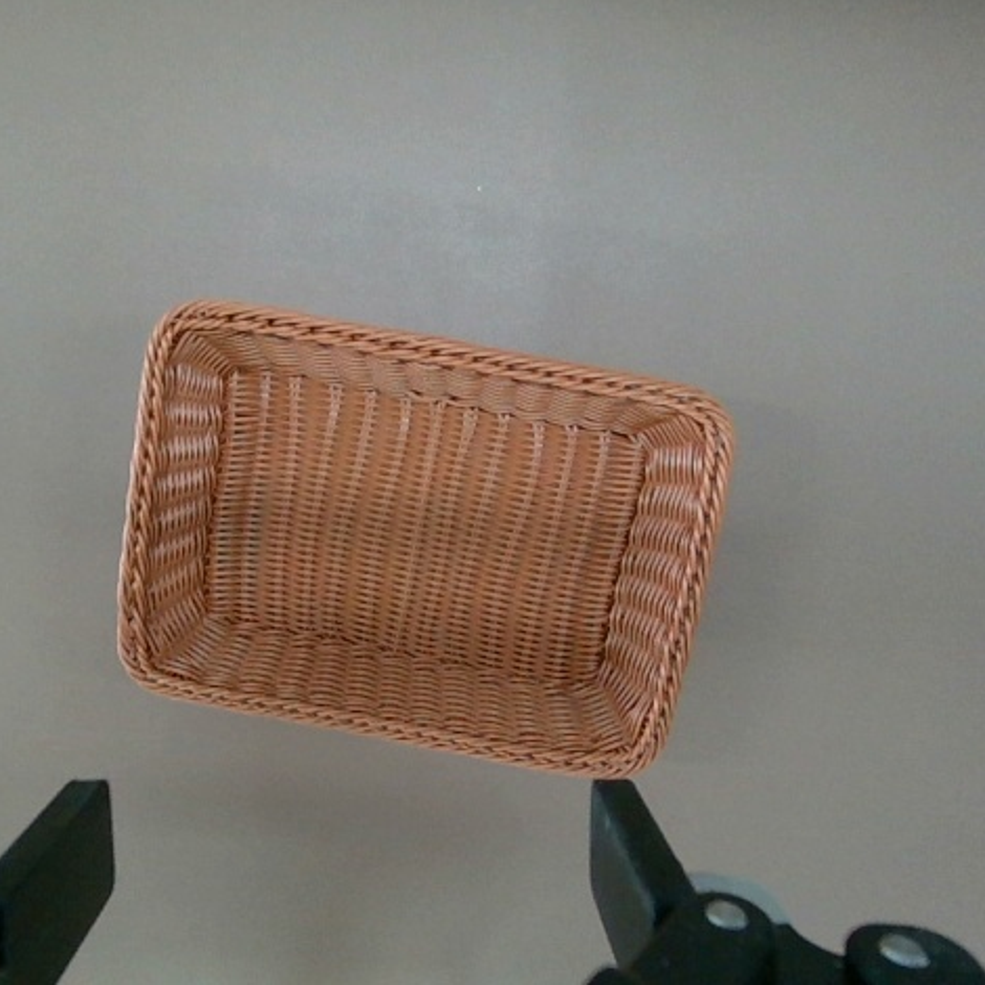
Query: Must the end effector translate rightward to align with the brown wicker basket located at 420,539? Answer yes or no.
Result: yes
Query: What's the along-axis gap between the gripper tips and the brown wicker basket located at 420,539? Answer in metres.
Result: I'd say 0.374 m.
